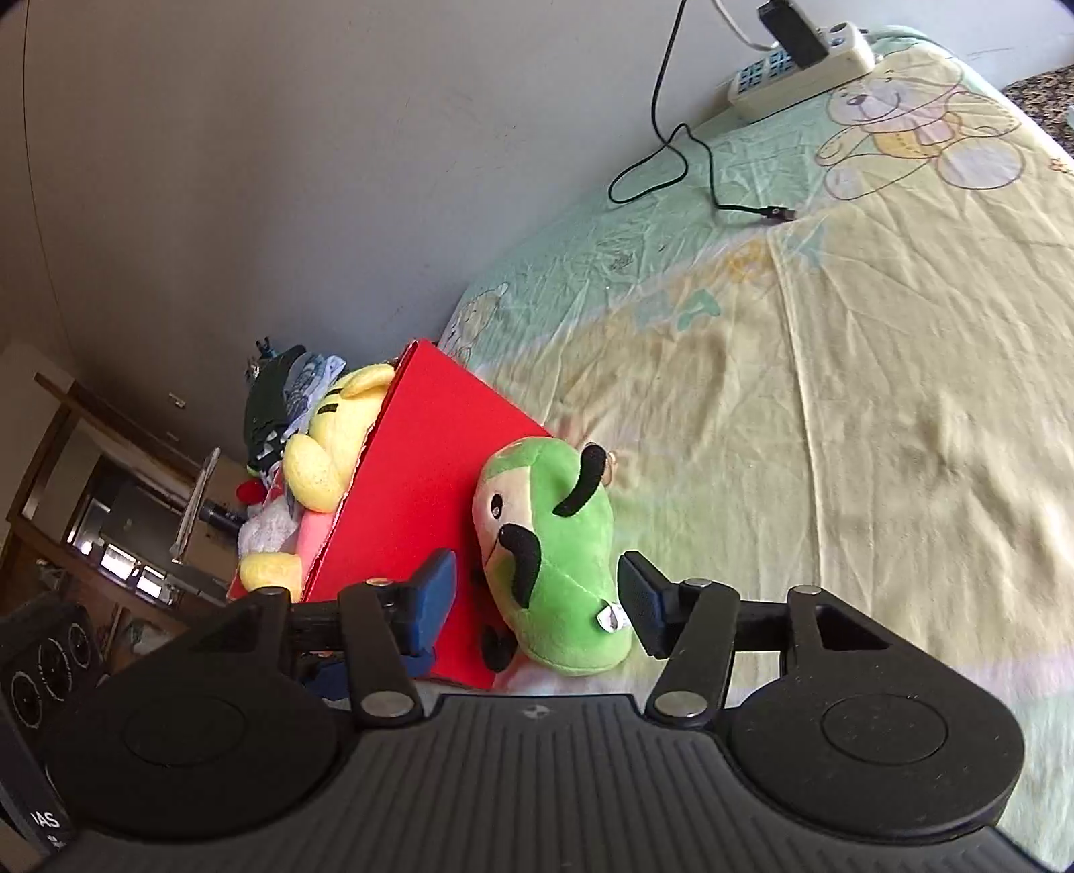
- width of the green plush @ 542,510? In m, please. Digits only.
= 0.064
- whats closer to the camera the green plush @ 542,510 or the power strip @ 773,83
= green plush
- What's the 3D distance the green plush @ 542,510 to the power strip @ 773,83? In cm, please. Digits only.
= 45.8
